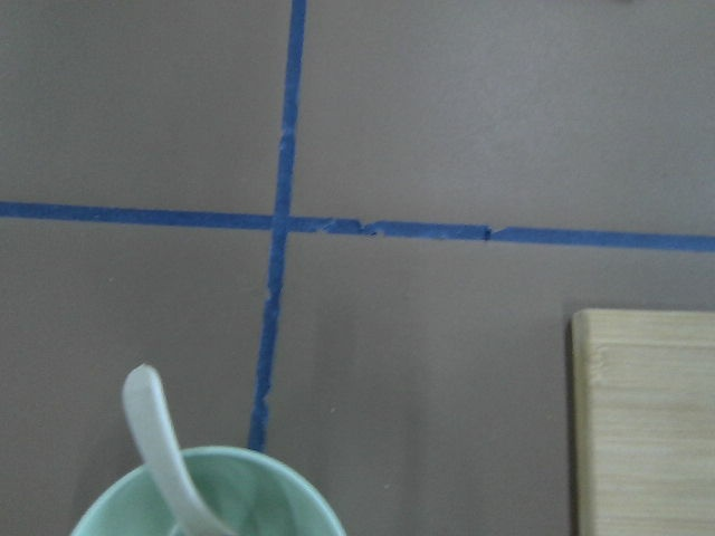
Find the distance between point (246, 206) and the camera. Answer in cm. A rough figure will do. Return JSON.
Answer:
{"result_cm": 32}
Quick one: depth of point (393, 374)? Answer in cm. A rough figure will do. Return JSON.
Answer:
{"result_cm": 30}
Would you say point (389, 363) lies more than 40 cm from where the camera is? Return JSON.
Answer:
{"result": false}
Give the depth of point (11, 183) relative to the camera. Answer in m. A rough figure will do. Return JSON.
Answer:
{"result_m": 0.33}
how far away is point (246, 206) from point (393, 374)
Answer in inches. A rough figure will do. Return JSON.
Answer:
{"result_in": 5}
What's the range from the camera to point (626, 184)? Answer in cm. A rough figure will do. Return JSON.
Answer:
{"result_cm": 33}
